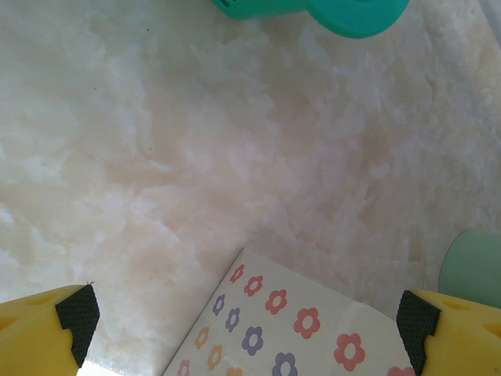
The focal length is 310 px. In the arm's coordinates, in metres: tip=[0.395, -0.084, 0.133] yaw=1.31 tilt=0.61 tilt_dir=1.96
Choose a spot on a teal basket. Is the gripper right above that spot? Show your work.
Teal basket: at (352, 19)
Going straight down, the gripper lands at: (158, 227)
Gap right in the image ≈ 0.051 m
Gap up in the image ≈ 0.097 m
Image right, in the arm's axes = (cos(yaw), sin(yaw)) = (cos(1.31), sin(1.31)) = (0.258, 0.966)
Image up, in the arm's axes = (-sin(yaw), cos(yaw)) = (-0.966, 0.258)
Move = gap right * image right + gap up * image up = 0.051 * (0.258, 0.966) + 0.097 * (-0.966, 0.258) = (-0.081, 0.074) m
Goal = tip + move = (0.395, -0.084) + (-0.081, 0.074) = (0.314, -0.010) m
Length of the move = sqrt((-0.081)^2 + 0.074^2) = 0.110 m
Lined up (within 0.02 m)? 0.110 >= 0.02, so no
